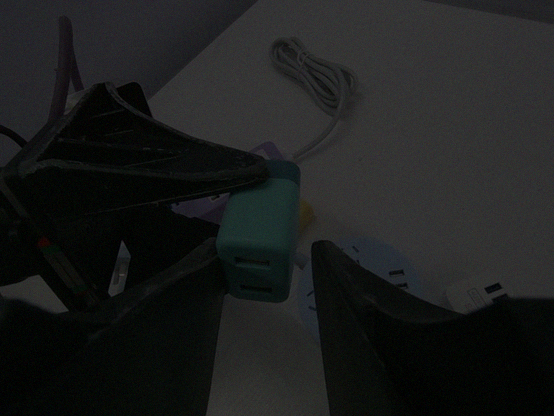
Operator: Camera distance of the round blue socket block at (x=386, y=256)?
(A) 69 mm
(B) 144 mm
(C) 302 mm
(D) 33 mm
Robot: C
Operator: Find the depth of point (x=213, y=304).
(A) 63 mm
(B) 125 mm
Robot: B
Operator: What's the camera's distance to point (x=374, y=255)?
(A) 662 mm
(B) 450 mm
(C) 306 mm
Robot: C
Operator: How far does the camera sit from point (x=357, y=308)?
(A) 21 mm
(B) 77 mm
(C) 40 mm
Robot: B
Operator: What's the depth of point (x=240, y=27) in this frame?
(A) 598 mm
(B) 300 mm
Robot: A
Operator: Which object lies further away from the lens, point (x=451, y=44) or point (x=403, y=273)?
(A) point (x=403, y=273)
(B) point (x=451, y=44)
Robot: B
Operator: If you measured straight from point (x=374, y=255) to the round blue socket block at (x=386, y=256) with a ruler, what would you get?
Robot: 11 mm
